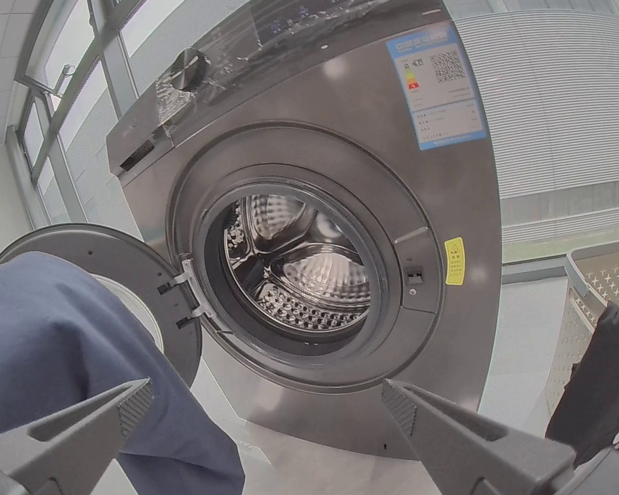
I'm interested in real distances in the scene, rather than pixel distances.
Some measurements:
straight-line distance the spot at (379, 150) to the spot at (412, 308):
0.190 metres.
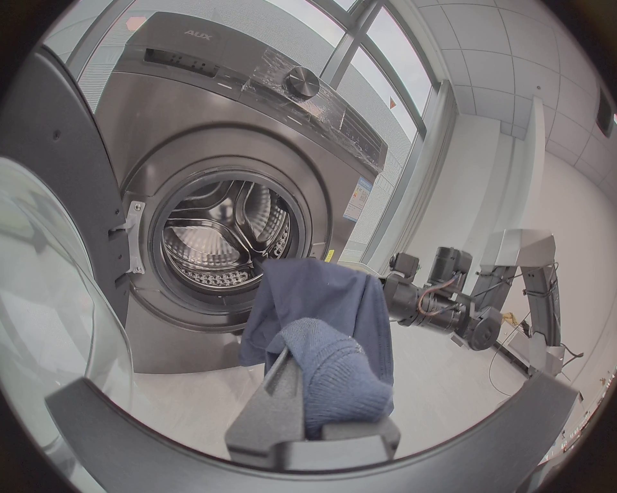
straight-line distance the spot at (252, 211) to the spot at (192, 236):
0.229 metres.
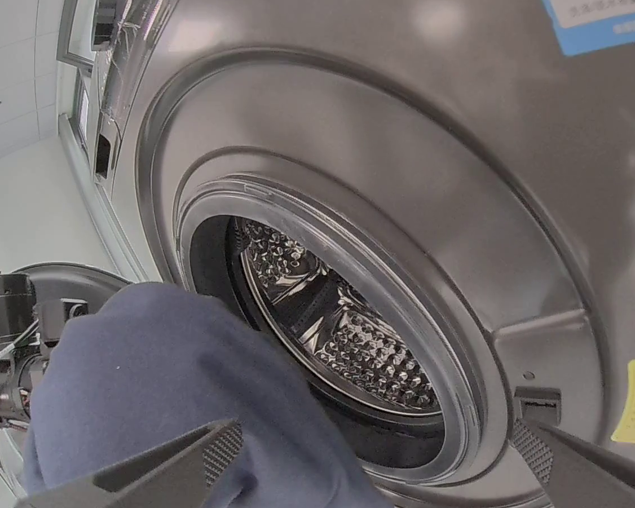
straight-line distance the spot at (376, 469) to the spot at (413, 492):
0.047 metres.
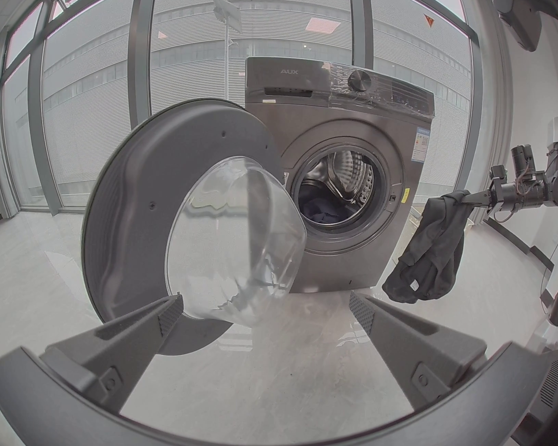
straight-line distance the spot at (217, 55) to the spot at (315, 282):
1.406 metres.
